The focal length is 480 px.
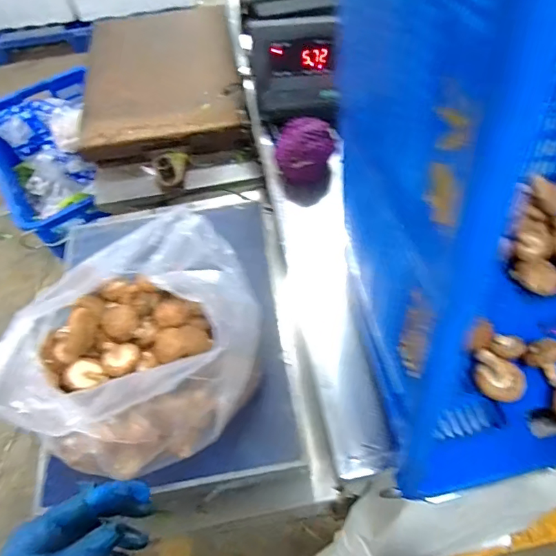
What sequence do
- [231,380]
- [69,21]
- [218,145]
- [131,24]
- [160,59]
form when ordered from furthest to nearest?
[69,21], [160,59], [131,24], [218,145], [231,380]

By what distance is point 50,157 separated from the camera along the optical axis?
1741mm

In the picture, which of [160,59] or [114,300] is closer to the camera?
[114,300]

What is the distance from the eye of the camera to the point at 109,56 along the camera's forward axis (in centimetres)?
151.3

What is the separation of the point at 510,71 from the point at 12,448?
1665 mm

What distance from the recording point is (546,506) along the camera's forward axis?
101.7 cm

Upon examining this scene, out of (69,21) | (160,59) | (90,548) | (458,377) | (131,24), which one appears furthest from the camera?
(69,21)

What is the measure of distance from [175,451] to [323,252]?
484mm

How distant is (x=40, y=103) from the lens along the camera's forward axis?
1.795 meters

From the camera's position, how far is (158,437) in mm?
714

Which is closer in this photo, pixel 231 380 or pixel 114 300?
pixel 231 380

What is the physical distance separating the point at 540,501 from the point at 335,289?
624mm

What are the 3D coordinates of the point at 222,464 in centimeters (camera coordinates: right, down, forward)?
(-9.5, 31.7, 83.5)

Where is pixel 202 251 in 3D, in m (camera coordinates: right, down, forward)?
(-0.107, -0.039, 0.677)

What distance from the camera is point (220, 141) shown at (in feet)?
4.392

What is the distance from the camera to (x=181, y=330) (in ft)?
2.565

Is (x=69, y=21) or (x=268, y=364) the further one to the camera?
(x=69, y=21)

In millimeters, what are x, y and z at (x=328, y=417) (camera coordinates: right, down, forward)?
(106, 287, 1003)

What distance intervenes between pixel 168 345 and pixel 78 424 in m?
0.168

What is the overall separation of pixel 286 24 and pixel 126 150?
0.645 meters

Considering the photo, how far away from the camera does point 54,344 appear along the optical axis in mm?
774

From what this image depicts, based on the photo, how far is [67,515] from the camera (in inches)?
14.37

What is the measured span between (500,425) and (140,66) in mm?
1790
